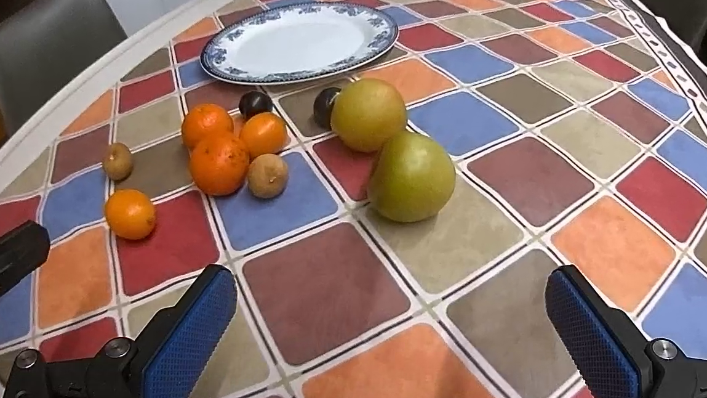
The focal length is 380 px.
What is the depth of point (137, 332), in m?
0.151
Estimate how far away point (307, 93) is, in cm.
32.1
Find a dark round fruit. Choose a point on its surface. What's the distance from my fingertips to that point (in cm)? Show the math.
Where the fingertips would meet: pixel (394, 260), depth ≈ 12.9 cm
Dark round fruit: pixel (322, 101), depth ≈ 27.3 cm
Forward = object depth - fingertip depth = 27.3 - 12.9 = 14.4 cm
Right of the fingertips ≈ -5.2 cm
Down from the fingertips ≈ -7.6 cm
Distance = sqrt(forward^2 + right^2 + down^2) = sqrt(14.4^2 + (-5.2)^2 + (-7.6)^2) = 17.1 cm
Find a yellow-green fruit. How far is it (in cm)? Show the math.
Pixel: (410, 185)
Edge pixels: (398, 221), (429, 137)
Apparent size = sqrt((429 - 398)^2 + (221 - 137)^2) = 90 px
Real size ≈ 4.6 cm
Depth = focal length * real size / apparent size = 380 * 4.6 / 90 = 19.4 cm
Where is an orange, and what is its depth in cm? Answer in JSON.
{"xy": [219, 160], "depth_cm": 21.1}
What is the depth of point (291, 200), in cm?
22.6
